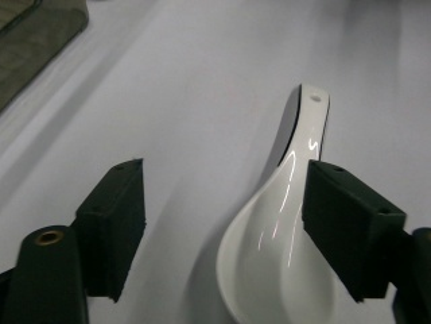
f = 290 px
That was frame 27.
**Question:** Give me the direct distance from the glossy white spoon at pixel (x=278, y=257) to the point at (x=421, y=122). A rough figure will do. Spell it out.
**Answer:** Thirteen centimetres

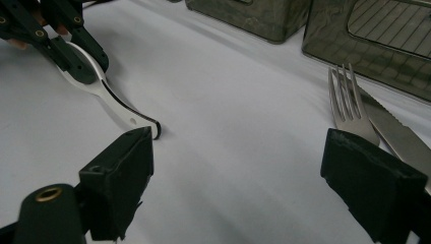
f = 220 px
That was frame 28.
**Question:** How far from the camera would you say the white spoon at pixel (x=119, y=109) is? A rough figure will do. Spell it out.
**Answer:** Eighteen centimetres

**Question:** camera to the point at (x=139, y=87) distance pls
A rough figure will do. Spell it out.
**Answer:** Twenty centimetres

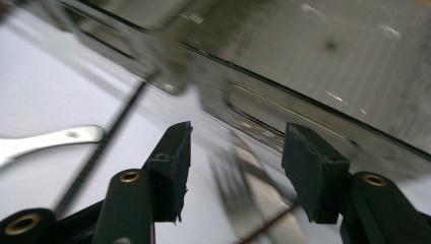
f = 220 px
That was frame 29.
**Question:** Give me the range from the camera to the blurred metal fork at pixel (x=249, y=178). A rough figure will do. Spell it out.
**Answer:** Seventeen centimetres

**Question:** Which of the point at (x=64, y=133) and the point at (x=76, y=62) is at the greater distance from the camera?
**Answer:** The point at (x=76, y=62)

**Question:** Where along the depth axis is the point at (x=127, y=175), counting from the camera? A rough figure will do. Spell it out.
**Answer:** Seven centimetres

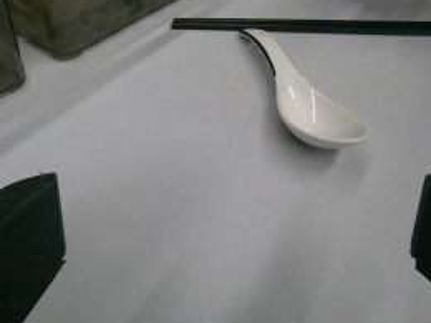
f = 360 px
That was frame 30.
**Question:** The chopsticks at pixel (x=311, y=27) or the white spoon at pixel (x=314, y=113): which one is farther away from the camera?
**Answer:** The chopsticks

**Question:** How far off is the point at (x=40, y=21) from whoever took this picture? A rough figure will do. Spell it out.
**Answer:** Twenty centimetres

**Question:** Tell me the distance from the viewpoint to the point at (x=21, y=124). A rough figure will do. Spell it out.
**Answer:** Eighteen centimetres

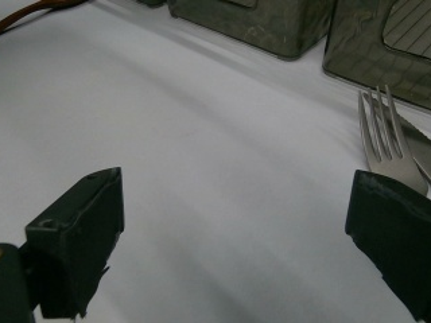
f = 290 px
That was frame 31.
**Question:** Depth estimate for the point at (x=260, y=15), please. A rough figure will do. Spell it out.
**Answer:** Twenty-two centimetres

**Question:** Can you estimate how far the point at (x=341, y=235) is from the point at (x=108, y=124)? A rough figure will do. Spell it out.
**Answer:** Sixteen centimetres

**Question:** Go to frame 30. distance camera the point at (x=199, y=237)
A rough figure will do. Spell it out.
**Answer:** Fifteen centimetres

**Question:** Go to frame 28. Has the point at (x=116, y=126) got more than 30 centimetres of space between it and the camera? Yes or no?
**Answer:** No

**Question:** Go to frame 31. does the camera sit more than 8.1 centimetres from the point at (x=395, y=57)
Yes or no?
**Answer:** Yes

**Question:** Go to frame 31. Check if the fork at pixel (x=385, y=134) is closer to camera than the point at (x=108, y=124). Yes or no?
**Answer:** Yes

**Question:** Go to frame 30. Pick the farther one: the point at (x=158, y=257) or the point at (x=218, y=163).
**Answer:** The point at (x=218, y=163)

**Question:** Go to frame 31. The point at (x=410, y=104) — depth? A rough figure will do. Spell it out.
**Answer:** Eighteen centimetres

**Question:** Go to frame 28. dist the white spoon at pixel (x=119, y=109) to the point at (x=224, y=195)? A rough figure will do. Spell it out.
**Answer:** Eleven centimetres

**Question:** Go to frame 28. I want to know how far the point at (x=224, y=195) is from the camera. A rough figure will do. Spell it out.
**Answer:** Thirteen centimetres

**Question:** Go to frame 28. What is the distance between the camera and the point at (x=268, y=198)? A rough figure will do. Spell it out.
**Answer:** Thirteen centimetres

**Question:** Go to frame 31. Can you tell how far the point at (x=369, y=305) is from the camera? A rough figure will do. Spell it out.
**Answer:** Twelve centimetres

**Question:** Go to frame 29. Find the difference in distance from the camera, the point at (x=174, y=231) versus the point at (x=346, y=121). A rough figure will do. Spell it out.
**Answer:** Five centimetres

